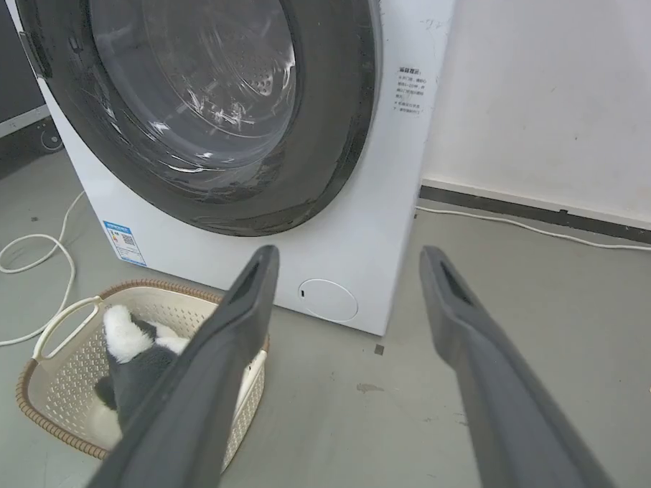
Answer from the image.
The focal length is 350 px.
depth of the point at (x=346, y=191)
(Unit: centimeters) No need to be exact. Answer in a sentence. Looking through the camera, the point at (x=346, y=191) is about 47 cm away.
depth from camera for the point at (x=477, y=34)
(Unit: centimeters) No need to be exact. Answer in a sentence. Looking through the camera, the point at (x=477, y=34) is about 75 cm away.
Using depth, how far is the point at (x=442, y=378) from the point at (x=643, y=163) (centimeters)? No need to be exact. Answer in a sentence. Measured point to point, the point at (x=442, y=378) and the point at (x=643, y=163) are 72 cm apart.
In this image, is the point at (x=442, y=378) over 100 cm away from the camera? Nope
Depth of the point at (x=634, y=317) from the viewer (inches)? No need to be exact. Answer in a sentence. Looking through the camera, the point at (x=634, y=317) is about 28 in away.
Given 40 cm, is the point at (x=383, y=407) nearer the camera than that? Nope
